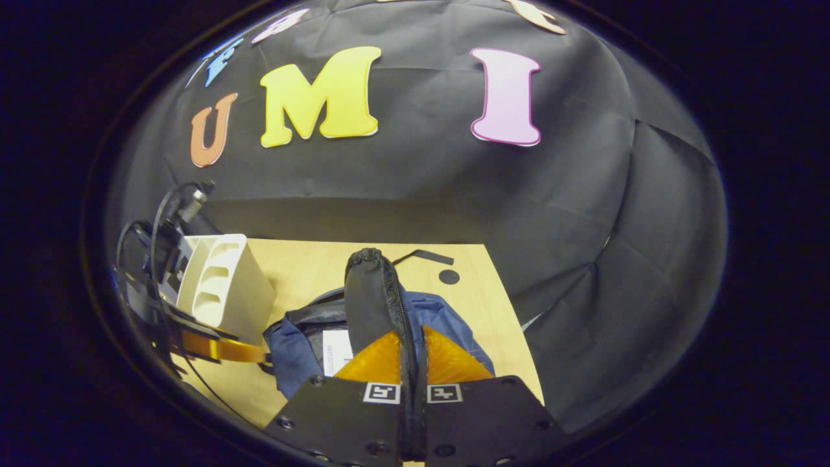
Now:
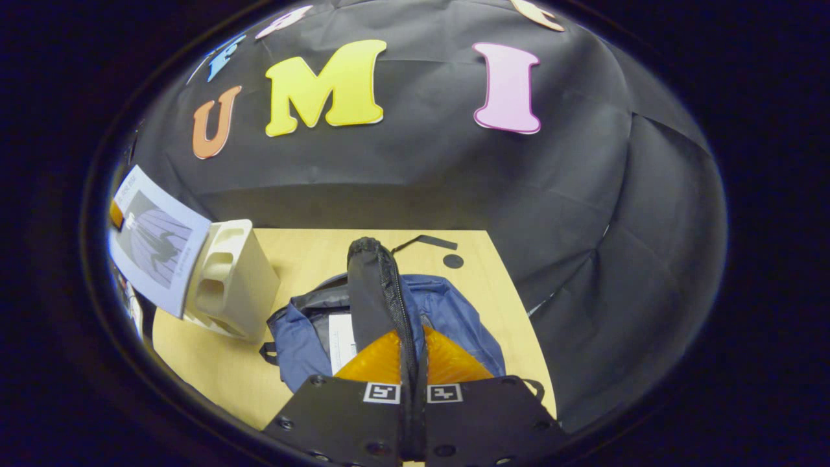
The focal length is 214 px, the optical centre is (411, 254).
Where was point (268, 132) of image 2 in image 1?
[264, 143]
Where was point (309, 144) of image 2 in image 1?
[304, 156]
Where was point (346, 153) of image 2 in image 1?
[341, 166]
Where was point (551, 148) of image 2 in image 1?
[551, 160]
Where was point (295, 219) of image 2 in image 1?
[292, 231]
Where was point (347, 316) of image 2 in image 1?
[342, 331]
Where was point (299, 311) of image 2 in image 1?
[293, 325]
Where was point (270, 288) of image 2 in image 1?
[266, 302]
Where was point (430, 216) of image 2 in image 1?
[427, 230]
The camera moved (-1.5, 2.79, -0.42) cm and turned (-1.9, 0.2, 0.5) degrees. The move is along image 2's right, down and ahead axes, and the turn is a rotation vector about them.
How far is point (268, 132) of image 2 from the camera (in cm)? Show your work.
In image 1: (264, 143)
Lens distortion: too large to triangulate
Estimated depth ≈ 43.0 cm
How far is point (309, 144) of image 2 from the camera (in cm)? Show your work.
In image 1: (304, 156)
Lens distortion: too large to triangulate
Estimated depth ≈ 46.9 cm
